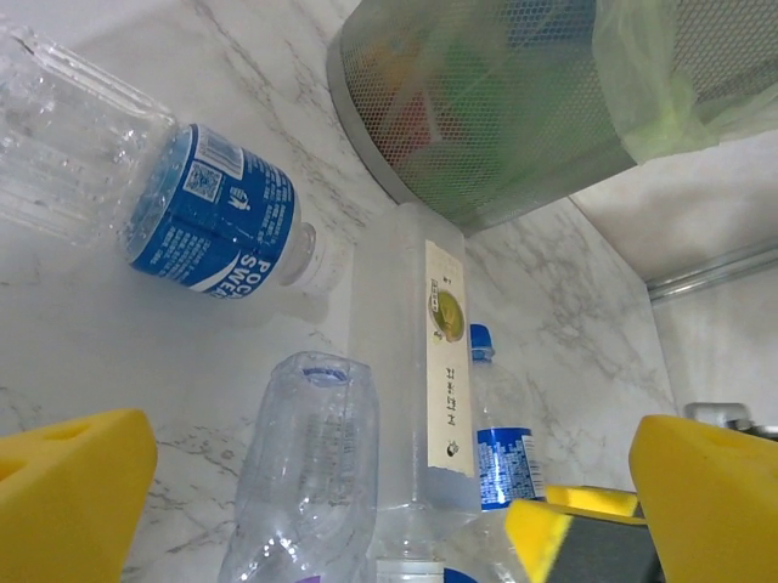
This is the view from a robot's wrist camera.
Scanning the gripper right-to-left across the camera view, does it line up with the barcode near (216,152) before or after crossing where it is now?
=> after
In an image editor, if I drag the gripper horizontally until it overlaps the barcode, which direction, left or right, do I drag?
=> left
